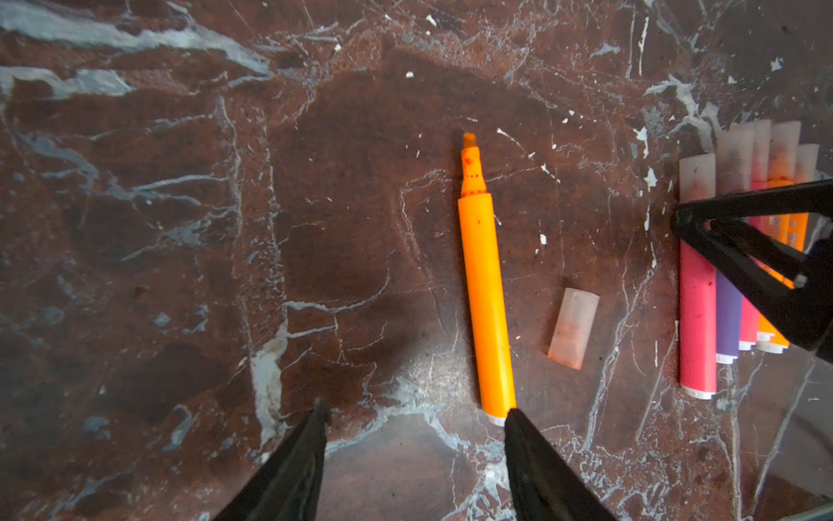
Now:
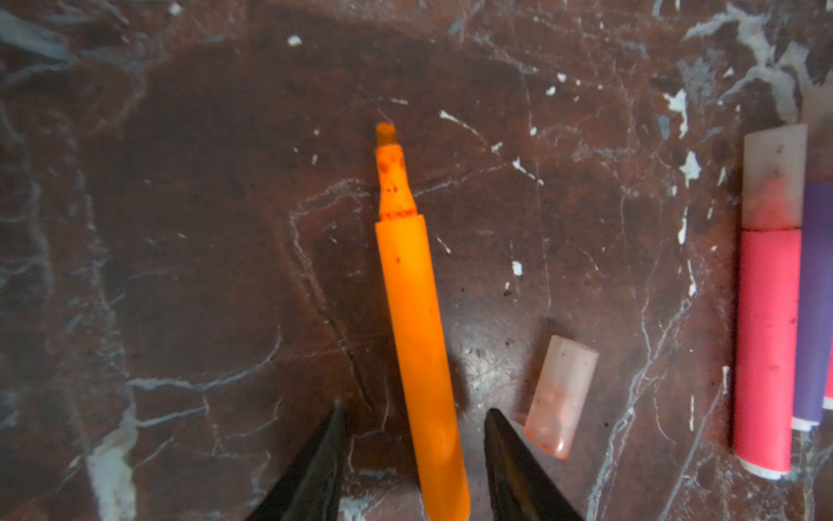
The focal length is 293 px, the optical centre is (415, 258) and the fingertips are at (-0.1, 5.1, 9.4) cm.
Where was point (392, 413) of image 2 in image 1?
[460, 338]
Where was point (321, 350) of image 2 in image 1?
[415, 288]
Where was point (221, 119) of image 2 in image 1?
[361, 121]
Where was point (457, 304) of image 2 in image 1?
[504, 261]
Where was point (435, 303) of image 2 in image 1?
[497, 254]
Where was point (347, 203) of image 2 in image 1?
[437, 185]
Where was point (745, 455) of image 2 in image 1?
[687, 383]
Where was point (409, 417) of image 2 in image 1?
[475, 336]
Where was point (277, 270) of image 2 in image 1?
[390, 229]
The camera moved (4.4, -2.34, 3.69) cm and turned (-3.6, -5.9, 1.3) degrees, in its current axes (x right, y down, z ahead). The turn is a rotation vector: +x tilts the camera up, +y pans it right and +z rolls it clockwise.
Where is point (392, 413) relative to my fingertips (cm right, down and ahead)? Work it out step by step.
Same point in image 1: (460, 338)
Lens distortion: small
Without the rotation = (460, 338) rotated by (3.6, 5.9, -1.3) degrees = (492, 319)
Shift in x = 492 - 392 = 100 px
Pixels from centre = 492 - 415 = 77 px
Depth = (focal length · move right - pixels from centre · move ahead) / shift = (293 · 4.4 - 77 · 3.69) / 100 = (1289.2 - 284.13) / 100 = 1005.07 / 100 = 10.1 cm
Right of the camera ≈ -0.8 cm
Down from the camera ≈ 5.0 cm
From the fingertips = (right, down, depth) - fingertips = (-0.8, 5.0, 10.1) - (-0.1, 5.1, 9.4) = (-0.7, -0.1, 0.7) cm
Would closing now pinch that exact spot? maybe
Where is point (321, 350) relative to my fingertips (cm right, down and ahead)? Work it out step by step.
Same point in image 1: (415, 288)
Lens distortion: small
Without the rotation = (415, 288) rotated by (3.6, 5.9, -1.3) degrees = (446, 269)
Shift in x = 446 - 321 = 125 px
Pixels from centre = 446 - 415 = 31 px
Depth = (focal length · move right - pixels from centre · move ahead) / shift = (293 · 4.4 - 31 · 3.69) / 125 = (1289.2 - 114.39) / 125 = 1174.81 / 125 = 9.4 cm
Right of the camera ≈ -3.0 cm
Down from the camera ≈ 2.7 cm
From the fingertips = (right, down, depth) - fingertips = (-3.0, 2.7, 9.4) - (-0.1, 5.1, 9.4) = (-2.9, -2.4, 0.0) cm
Would closing now pinch that exact spot? no
